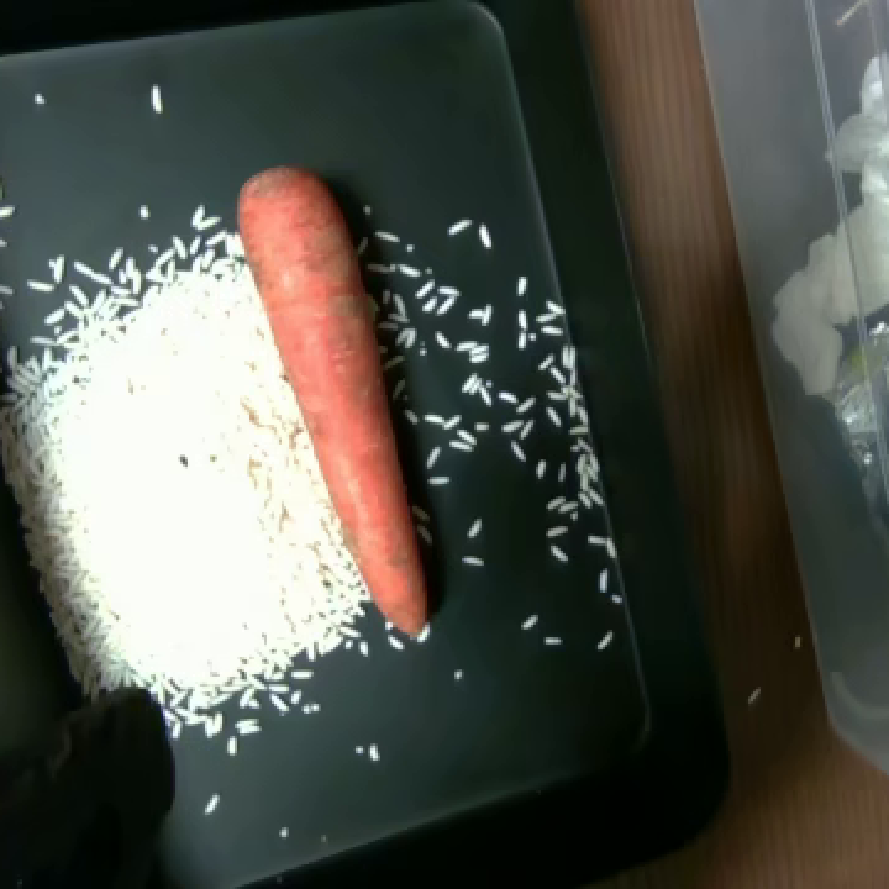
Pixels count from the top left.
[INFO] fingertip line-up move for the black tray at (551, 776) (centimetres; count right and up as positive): (0.7, -14.4)
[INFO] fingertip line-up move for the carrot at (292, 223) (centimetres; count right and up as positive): (-6.4, 3.1)
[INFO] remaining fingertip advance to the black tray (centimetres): 12.1
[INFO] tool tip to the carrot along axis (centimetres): 14.9
